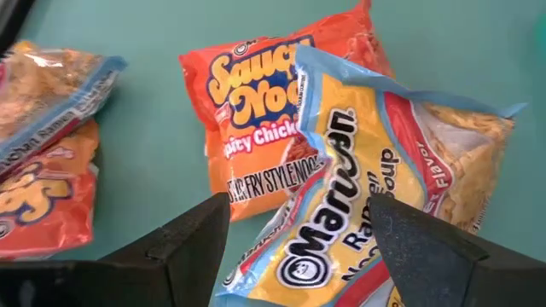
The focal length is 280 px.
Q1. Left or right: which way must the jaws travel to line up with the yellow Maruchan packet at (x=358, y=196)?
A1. right

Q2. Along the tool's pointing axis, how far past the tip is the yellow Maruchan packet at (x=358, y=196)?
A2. approx. 0.3 inches

